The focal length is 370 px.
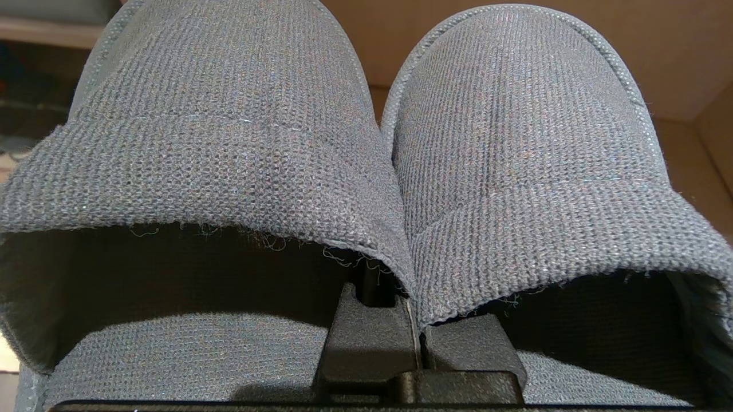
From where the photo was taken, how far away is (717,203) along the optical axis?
886 millimetres

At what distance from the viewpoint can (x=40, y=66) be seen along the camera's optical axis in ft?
3.23

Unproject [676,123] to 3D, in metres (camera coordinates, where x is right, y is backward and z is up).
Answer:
(0.870, -1.035, 0.235)

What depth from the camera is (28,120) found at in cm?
86.0

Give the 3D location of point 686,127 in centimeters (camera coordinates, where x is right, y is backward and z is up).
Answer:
(89.4, -102.7, 22.0)

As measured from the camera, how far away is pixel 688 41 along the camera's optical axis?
2.898ft

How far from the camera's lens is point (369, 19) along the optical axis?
0.96 m

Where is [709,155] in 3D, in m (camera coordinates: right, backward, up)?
(0.905, -0.971, 0.134)

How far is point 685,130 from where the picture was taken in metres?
1.02

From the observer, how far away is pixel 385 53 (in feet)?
3.38

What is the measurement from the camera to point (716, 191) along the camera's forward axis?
90.7 centimetres

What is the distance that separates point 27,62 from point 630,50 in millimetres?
1570

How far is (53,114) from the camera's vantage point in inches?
34.35
